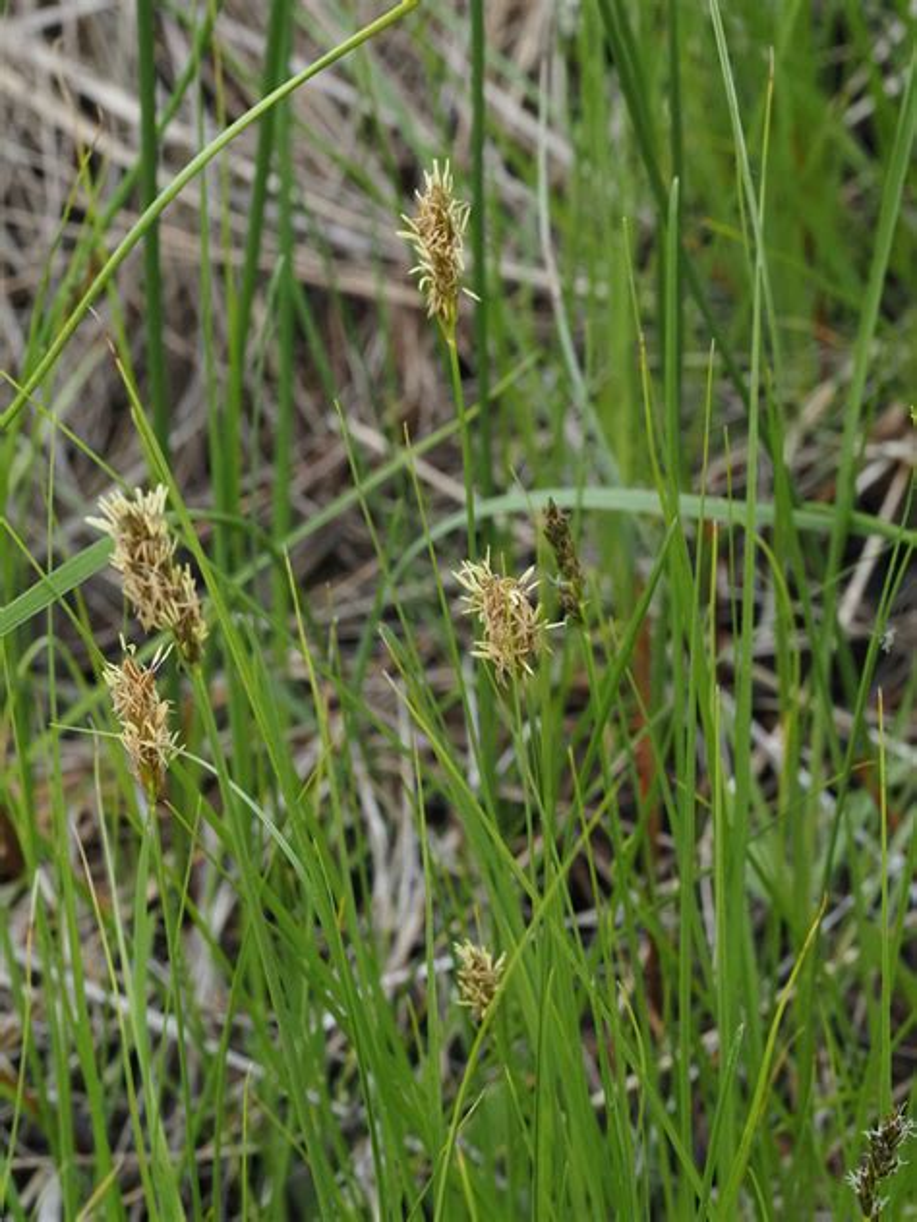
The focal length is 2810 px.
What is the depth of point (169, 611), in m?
0.352
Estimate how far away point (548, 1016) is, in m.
0.399
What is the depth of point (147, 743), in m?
0.355
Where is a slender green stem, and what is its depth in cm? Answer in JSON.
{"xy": [465, 443], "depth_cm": 38.4}
